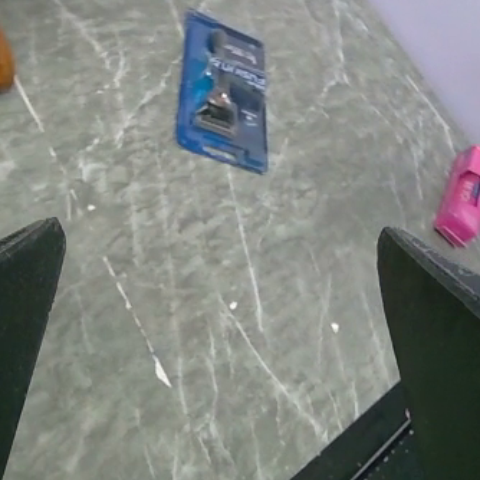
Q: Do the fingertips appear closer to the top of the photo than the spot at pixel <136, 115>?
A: no
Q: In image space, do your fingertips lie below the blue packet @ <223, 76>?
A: yes
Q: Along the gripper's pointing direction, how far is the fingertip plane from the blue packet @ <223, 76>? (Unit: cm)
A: 36.2
